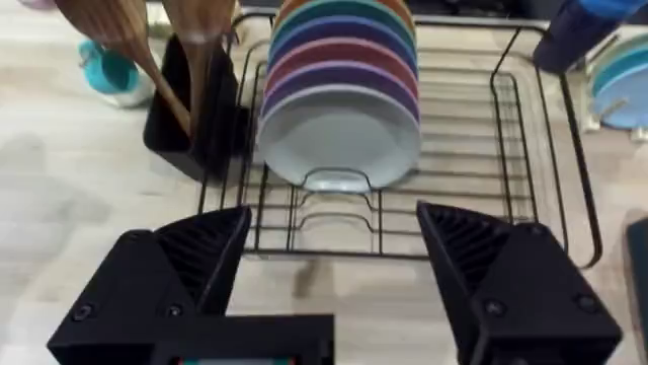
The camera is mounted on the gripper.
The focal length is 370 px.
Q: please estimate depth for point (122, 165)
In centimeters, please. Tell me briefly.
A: Close to 48.6 cm.
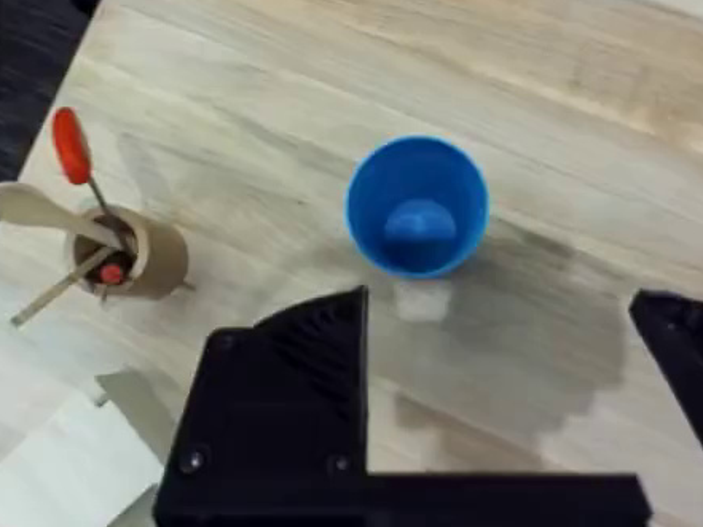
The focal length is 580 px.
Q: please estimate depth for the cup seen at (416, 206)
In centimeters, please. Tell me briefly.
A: Close to 40.7 cm.
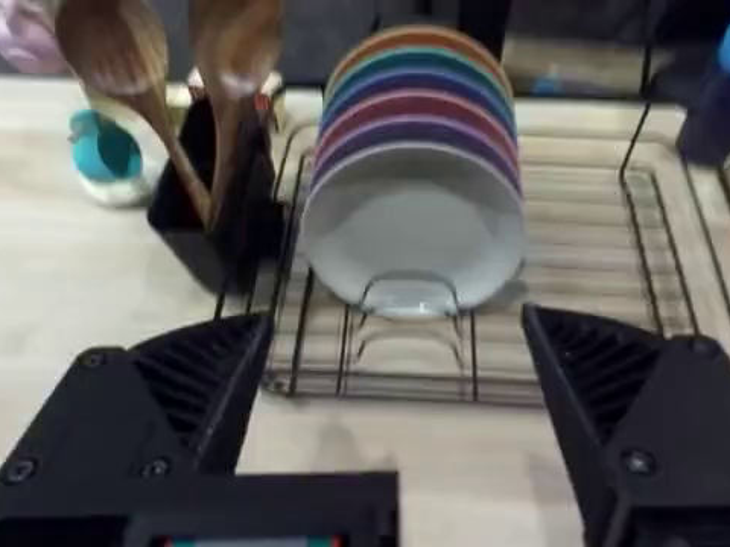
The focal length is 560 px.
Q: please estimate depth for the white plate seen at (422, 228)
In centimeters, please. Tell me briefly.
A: Close to 44.7 cm.
